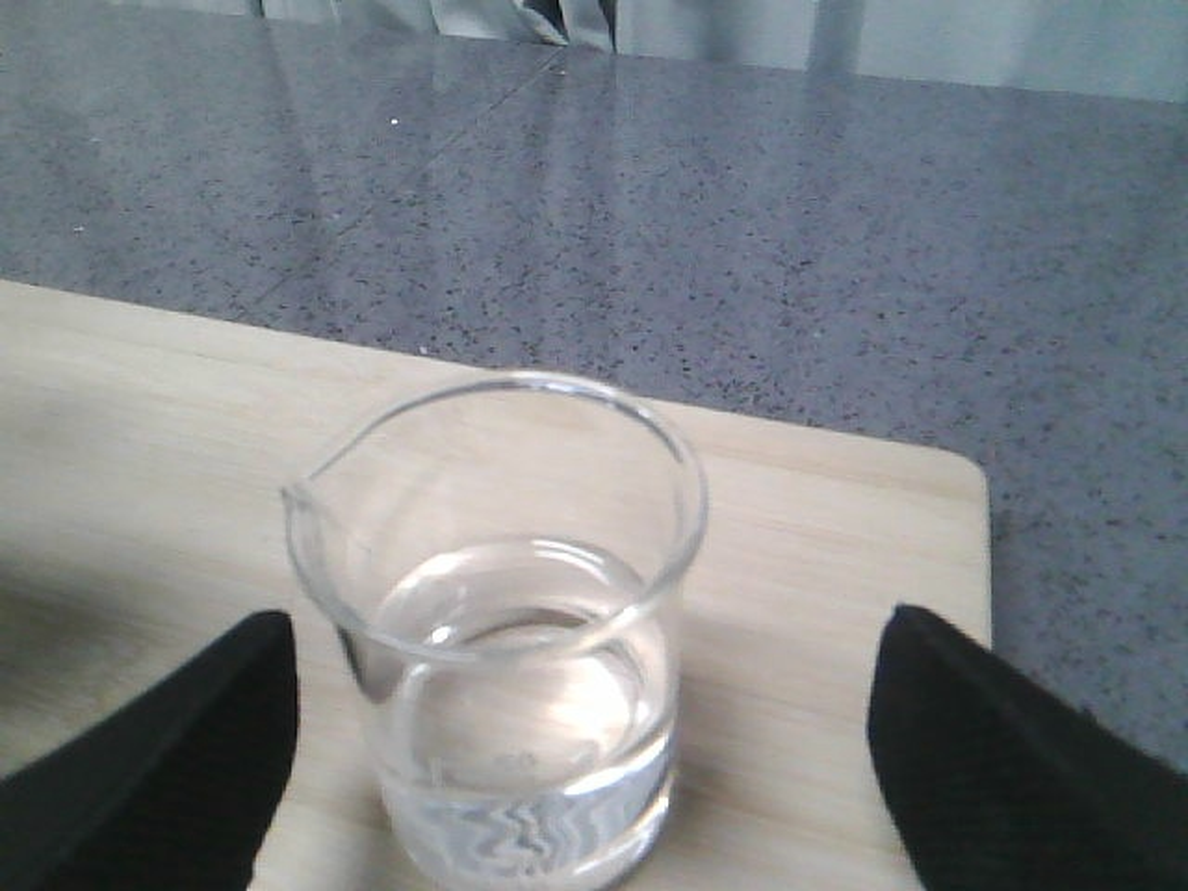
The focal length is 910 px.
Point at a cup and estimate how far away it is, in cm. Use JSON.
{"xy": [492, 542], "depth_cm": 13.8}
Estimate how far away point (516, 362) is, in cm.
27.1
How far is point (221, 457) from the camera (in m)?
0.21
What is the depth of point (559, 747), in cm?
12.1
